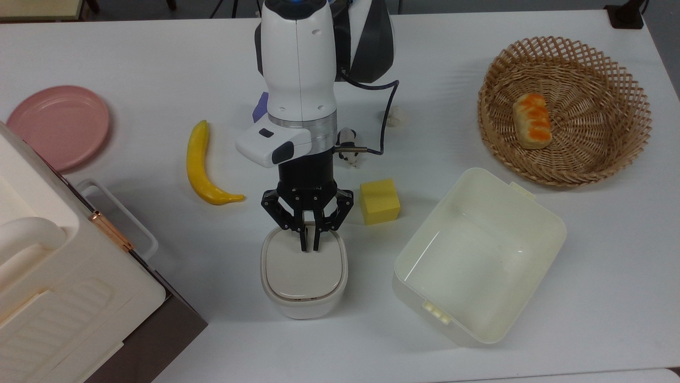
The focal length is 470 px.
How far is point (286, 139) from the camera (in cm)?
55.8
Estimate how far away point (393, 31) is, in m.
0.62
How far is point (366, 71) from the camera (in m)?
0.62
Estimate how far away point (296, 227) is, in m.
0.69
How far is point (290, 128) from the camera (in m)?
0.57
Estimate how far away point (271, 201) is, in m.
0.67
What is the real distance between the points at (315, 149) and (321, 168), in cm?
3.7
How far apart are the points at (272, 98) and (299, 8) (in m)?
0.11
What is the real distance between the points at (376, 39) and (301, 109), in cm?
14.1
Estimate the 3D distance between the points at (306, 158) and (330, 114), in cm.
6.7
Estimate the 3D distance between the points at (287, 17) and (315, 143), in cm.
15.0
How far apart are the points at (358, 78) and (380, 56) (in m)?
0.06
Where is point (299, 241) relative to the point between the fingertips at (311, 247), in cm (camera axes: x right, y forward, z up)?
-1.6, -1.4, 1.0
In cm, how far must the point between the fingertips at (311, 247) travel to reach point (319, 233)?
3.7
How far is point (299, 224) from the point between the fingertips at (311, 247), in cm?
5.7
